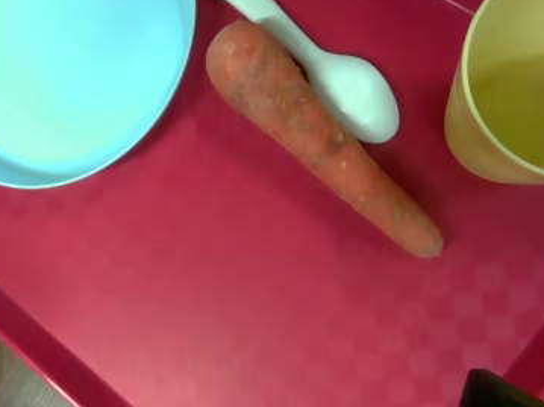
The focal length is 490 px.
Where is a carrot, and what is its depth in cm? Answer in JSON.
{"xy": [259, 82], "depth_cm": 22.6}
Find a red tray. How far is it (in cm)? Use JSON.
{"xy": [262, 347], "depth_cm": 25.8}
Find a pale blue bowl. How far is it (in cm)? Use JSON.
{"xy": [50, 31], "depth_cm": 29.3}
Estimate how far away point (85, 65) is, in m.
0.286
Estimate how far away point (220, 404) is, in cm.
26.2
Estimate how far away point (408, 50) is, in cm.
24.6
